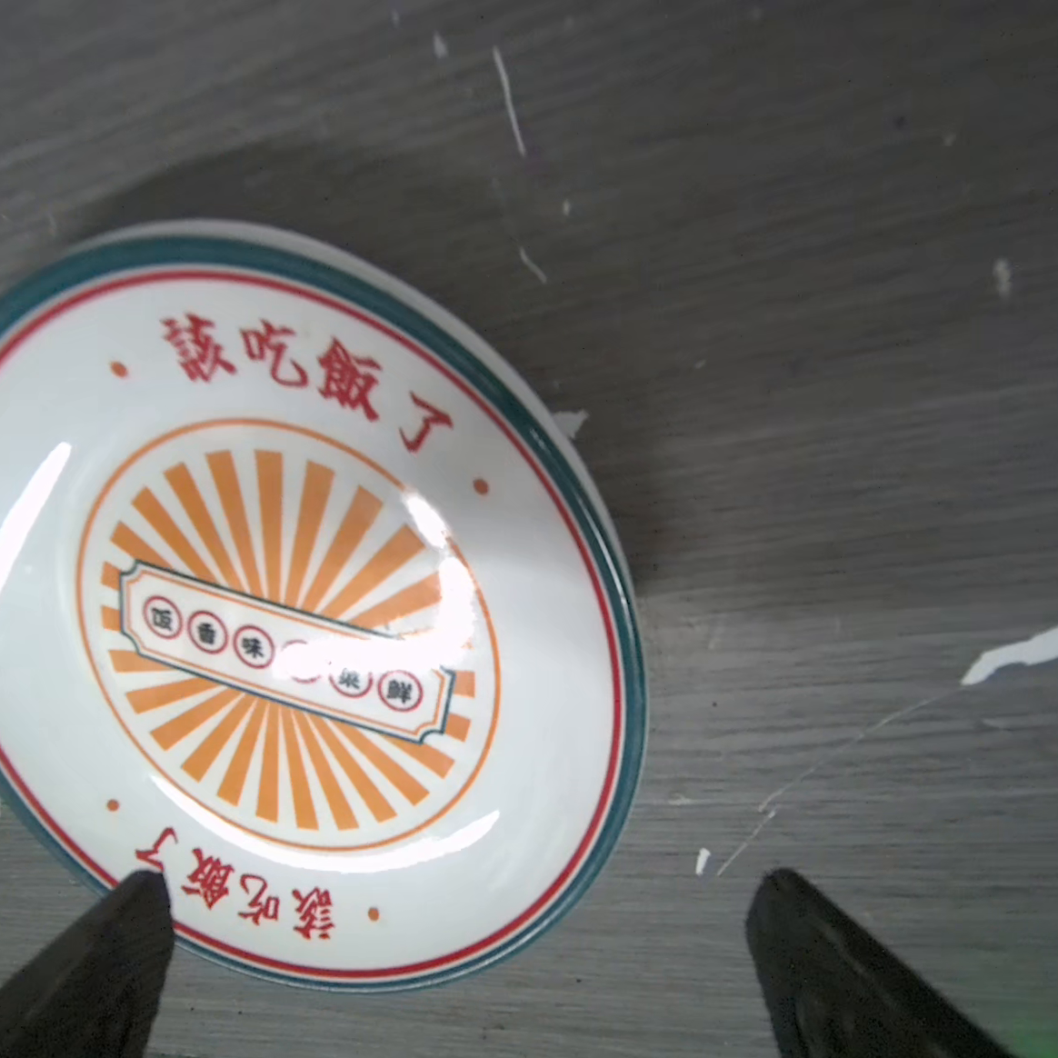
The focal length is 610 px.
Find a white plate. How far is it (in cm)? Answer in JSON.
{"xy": [271, 588], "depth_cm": 14.1}
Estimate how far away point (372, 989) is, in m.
0.169
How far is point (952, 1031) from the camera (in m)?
0.062
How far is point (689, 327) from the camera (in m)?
0.117
